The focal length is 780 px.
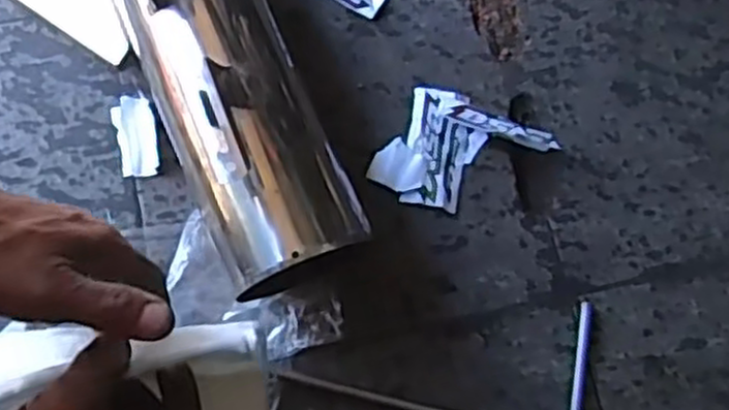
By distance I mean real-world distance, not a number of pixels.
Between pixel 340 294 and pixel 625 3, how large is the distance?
327 millimetres

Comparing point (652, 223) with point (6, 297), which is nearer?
point (6, 297)

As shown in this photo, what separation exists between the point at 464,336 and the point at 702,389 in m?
0.172

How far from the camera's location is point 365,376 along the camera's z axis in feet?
1.813

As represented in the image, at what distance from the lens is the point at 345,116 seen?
60.0 centimetres

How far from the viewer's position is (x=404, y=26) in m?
0.619

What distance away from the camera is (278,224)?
1.574 feet

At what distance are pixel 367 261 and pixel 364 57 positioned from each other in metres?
0.162

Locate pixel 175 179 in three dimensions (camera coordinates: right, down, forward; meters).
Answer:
(-0.141, -0.019, 0.579)

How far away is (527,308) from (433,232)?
8.7 cm

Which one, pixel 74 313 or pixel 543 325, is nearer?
pixel 74 313

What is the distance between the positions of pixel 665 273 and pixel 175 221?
36.3 centimetres

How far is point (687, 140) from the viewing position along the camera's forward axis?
60.8cm

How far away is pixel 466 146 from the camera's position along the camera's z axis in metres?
0.594

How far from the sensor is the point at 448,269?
579 mm

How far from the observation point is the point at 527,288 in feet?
1.894

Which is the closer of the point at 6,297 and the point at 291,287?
the point at 6,297

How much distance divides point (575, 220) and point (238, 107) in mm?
268

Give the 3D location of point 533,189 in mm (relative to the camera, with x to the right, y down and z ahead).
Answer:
(127, -12, 596)

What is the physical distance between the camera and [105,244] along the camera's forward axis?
40.6 cm

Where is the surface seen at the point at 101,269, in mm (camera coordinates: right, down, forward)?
(-132, 32, 391)
